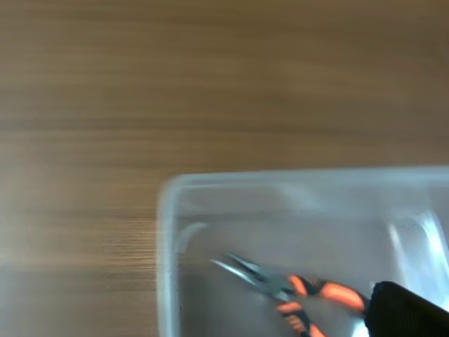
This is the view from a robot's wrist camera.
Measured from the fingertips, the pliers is 31.6cm away.
